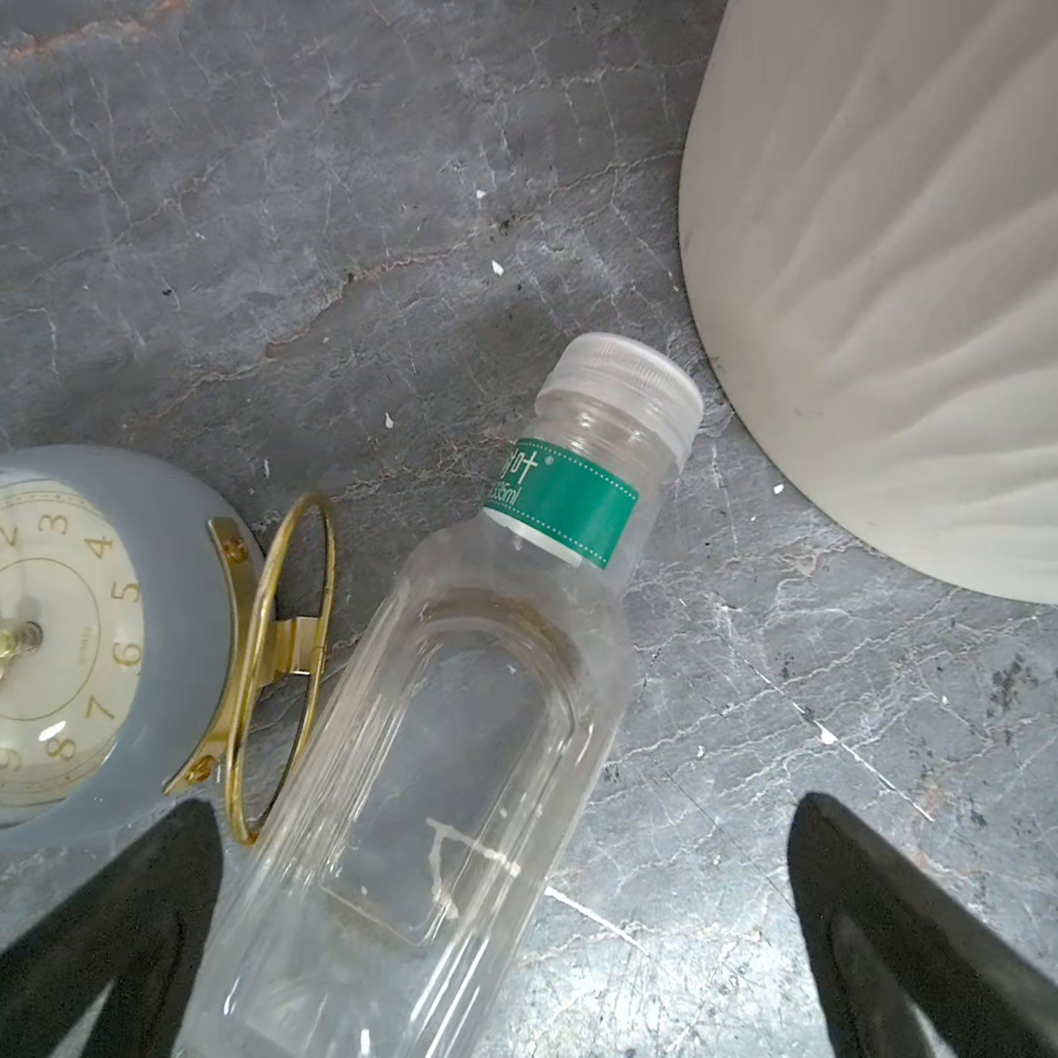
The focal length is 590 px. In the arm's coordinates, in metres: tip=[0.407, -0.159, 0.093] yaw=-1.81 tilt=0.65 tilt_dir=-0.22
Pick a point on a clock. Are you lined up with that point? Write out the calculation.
Clock: pixel (28, 642)
Spot straight below the gripper: (504, 798)
Gap right in the picture: about -0.106 m
Gap up in the picture: about 0.029 m
Picture right, in the arm's axes = (cos(yaw), sin(yaw)) = (cos(-1.81), sin(-1.81)) = (-0.237, -0.972)
Picture up, in the arm's axes = (-sin(yaw), cos(yaw)) = (0.972, -0.237)
Move = gap right * picture right + gap up * picture up = -0.106 * (-0.237, -0.972) + 0.029 * (0.972, -0.237) = (0.053, 0.096) m
Goal = tip + move = (0.407, -0.159) + (0.053, 0.096) = (0.460, -0.063) m
Length of the move = sqrt(0.053^2 + 0.096^2) = 0.110 m
Lined up (within 0.02 m)? 0.110 >= 0.02, so no
